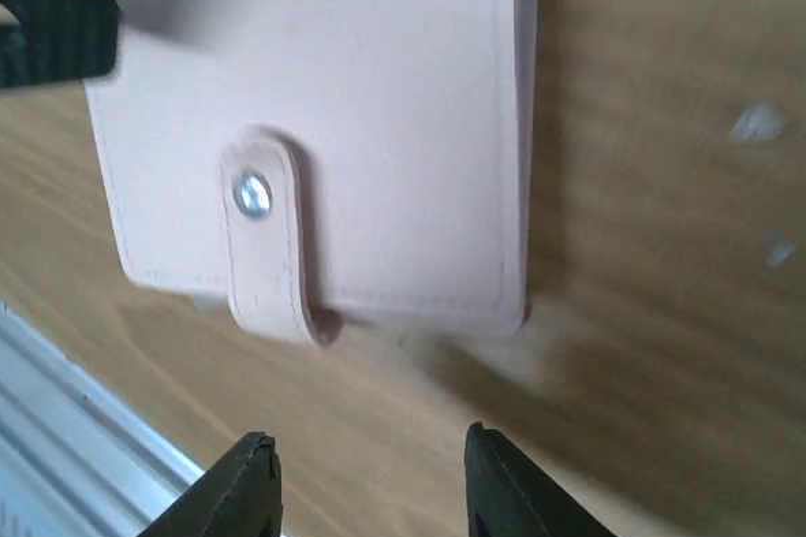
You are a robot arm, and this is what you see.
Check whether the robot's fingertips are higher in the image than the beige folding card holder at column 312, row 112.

no

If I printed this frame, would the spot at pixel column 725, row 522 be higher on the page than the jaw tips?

no

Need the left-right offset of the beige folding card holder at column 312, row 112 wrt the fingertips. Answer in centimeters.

1.2 centimeters to the left

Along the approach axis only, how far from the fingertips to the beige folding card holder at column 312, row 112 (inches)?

around 1.3 inches

